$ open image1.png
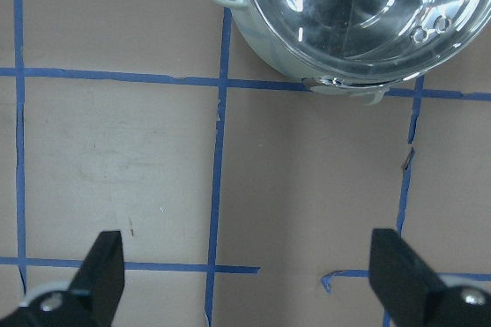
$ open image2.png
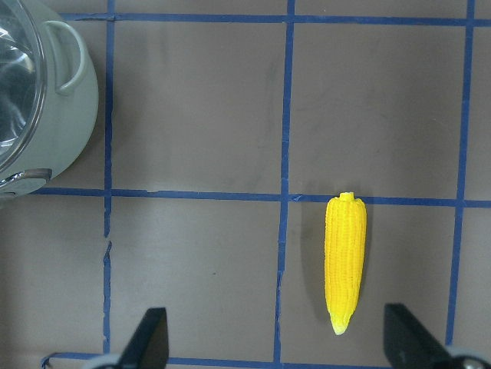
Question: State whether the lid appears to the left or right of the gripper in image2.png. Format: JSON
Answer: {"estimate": "left"}

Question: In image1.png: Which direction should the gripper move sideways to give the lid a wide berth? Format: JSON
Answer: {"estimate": "left"}

